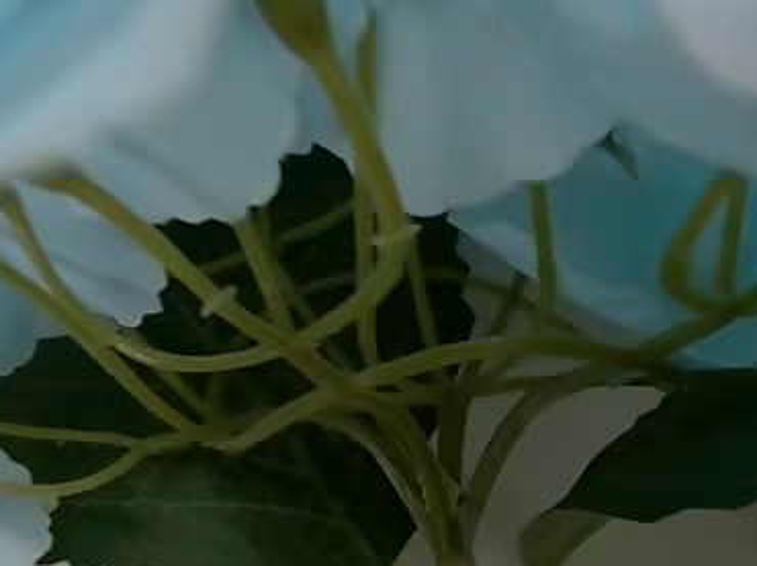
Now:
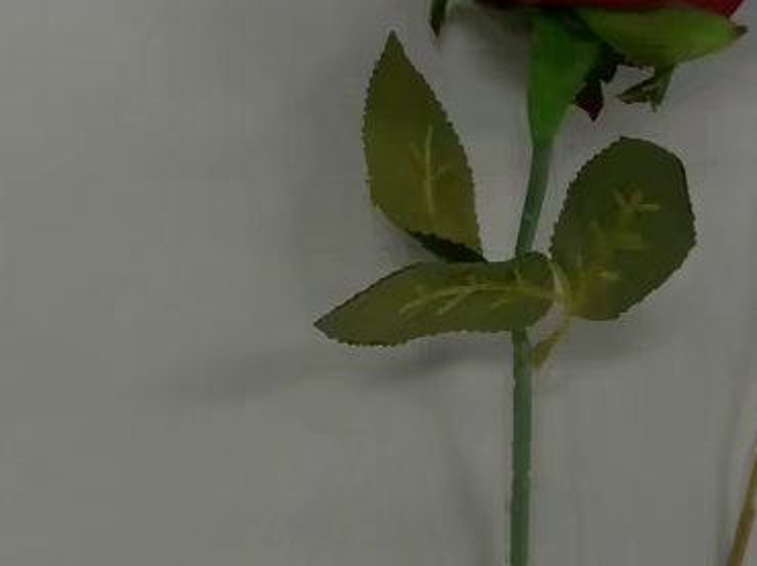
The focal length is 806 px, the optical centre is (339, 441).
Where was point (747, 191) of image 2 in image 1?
out of view
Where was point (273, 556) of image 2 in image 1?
out of view
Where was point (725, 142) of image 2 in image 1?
out of view
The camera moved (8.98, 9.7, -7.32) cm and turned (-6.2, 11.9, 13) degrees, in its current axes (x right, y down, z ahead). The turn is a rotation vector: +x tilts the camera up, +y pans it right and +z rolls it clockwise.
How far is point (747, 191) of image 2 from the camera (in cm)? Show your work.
Match in image 1: out of view, so can't triangulate
Depth by eye ≈ 24.0 cm
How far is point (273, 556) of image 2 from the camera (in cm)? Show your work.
Match in image 1: out of view, so can't triangulate
Depth by eye ≈ 24.9 cm
